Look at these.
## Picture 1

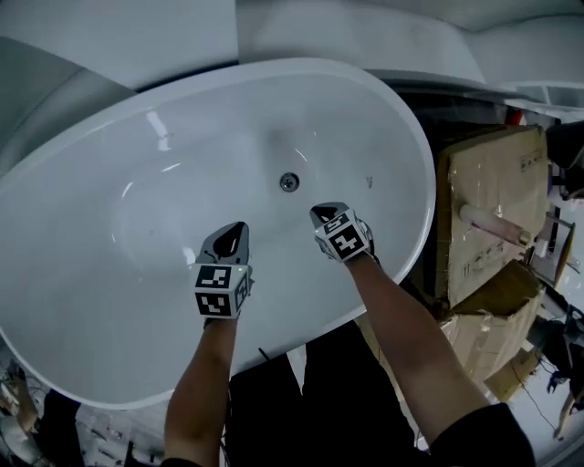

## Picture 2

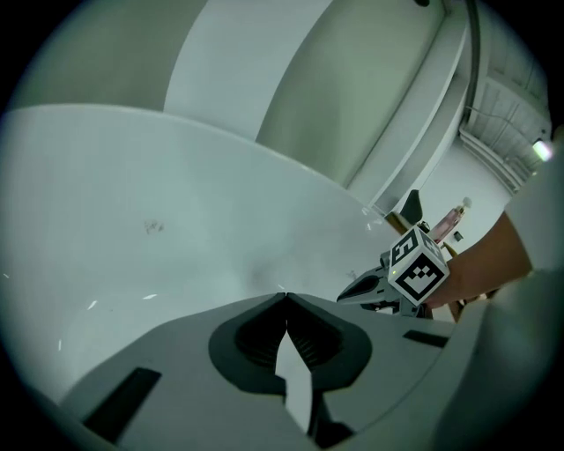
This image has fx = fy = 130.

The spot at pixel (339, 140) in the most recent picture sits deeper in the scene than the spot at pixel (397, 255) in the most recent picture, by forty-three centimetres.
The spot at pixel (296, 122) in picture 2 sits forty-four centimetres from the camera.
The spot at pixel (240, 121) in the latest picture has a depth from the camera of twenty-three centimetres.
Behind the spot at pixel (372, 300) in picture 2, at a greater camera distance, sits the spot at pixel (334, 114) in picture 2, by thirty centimetres.
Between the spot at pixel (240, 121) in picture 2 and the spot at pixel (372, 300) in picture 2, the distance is forty-two centimetres.
